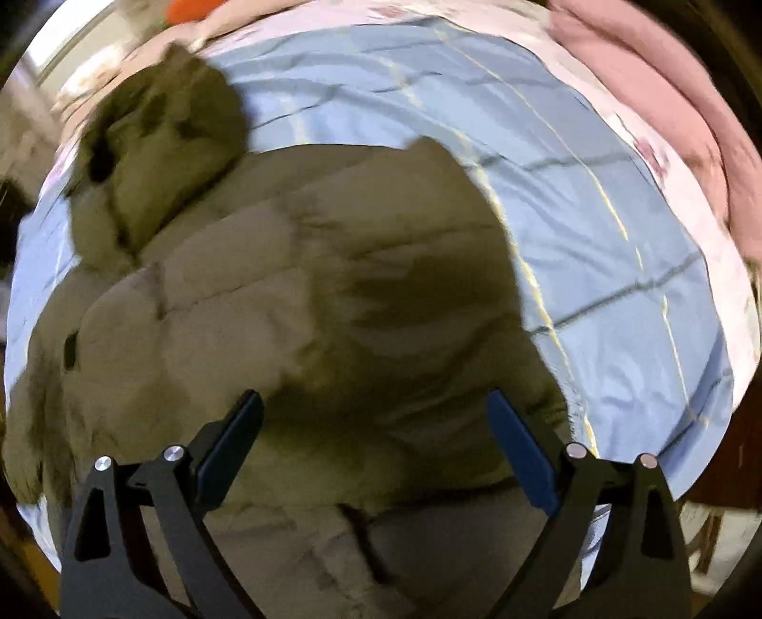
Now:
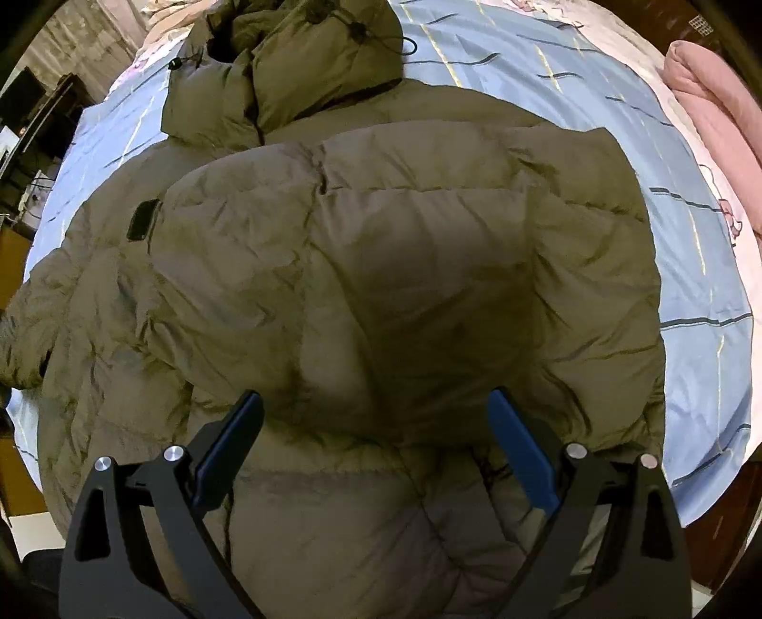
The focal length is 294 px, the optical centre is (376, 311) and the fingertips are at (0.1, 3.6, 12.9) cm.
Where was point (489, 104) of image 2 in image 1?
[317, 154]
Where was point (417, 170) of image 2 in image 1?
[224, 273]
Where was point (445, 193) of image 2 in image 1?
[243, 294]
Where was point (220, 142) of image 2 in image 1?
[111, 267]
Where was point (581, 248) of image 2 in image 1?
[375, 303]
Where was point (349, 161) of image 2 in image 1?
[179, 279]
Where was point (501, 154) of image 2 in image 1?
[289, 227]
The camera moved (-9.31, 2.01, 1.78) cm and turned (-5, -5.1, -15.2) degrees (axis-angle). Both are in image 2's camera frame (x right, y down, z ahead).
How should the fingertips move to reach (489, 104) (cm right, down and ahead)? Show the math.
In image 1: (317, 154)
Lens distortion: too large to triangulate
Depth: about 19.5 cm
Right of the camera: about 9.8 cm
Down from the camera: about -18.0 cm
From the fingertips = (right, down, depth) - fingertips = (9.8, -18.0, 19.5) - (0.1, 3.6, 12.9) = (9.7, -21.6, 6.6) cm
If I closed now, would that point be between the fingertips? no
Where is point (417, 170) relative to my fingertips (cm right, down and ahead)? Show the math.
In image 1: (224, 273)
Lens distortion: too large to triangulate
Depth: about 15.0 cm
Right of the camera: about 2.3 cm
Down from the camera: about -7.9 cm
From the fingertips = (right, down, depth) - fingertips = (2.3, -7.9, 15.0) - (0.1, 3.6, 12.9) = (2.2, -11.5, 2.1) cm
If I closed now, would that point be between the fingertips? no
